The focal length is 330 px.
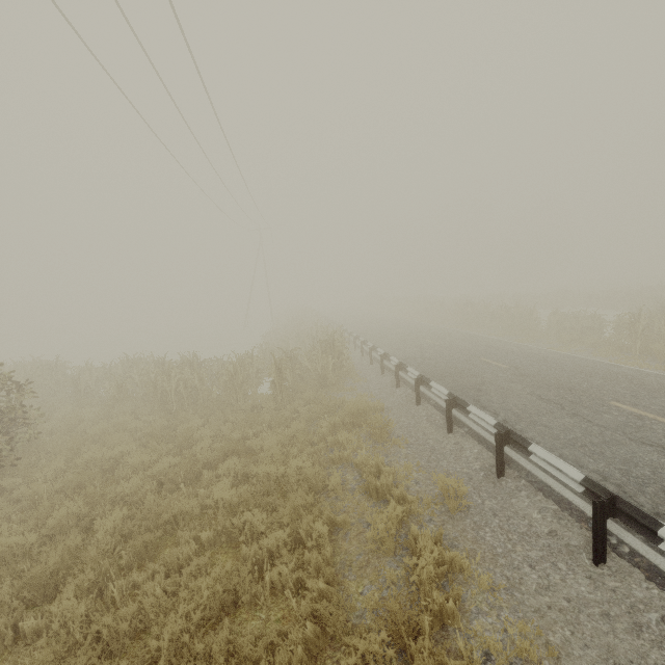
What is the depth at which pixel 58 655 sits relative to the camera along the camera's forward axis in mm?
3424

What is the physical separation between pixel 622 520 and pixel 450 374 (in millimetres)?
8362

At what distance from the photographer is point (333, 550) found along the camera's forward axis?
16.5 feet

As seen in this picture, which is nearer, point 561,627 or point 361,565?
point 561,627

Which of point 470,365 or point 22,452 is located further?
point 470,365

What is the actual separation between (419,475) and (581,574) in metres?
2.80

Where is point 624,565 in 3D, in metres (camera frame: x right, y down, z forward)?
(3.63, 2.89, 4.12)

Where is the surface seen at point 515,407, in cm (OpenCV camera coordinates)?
(483, 198, 876)

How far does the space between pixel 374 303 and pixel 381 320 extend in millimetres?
23735

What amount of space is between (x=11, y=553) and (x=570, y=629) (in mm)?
7735

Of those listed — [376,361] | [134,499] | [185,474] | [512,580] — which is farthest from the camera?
[376,361]

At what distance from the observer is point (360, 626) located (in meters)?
3.60

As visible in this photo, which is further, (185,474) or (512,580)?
(185,474)

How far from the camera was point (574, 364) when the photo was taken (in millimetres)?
12195

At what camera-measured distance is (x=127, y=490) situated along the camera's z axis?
6594 mm

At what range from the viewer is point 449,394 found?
8.50 m

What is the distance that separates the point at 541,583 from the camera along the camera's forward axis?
404 cm

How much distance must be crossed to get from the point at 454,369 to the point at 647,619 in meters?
9.67

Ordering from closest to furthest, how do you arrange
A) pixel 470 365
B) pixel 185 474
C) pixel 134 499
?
1. pixel 134 499
2. pixel 185 474
3. pixel 470 365

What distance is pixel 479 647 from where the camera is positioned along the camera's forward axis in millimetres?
3412

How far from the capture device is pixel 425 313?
3428cm

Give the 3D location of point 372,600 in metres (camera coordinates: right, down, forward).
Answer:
(0.49, 3.29, 4.09)
